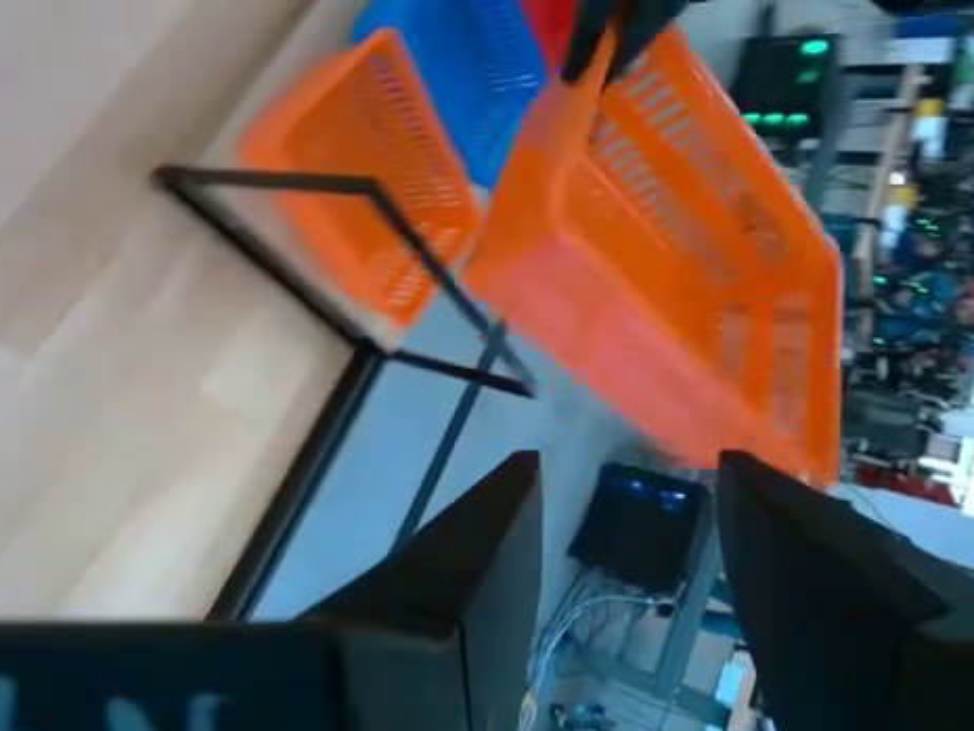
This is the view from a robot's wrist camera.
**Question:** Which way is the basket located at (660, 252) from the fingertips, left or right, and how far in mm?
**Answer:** Right: 42 millimeters.

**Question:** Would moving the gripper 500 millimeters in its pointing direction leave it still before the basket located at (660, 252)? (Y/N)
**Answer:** N.

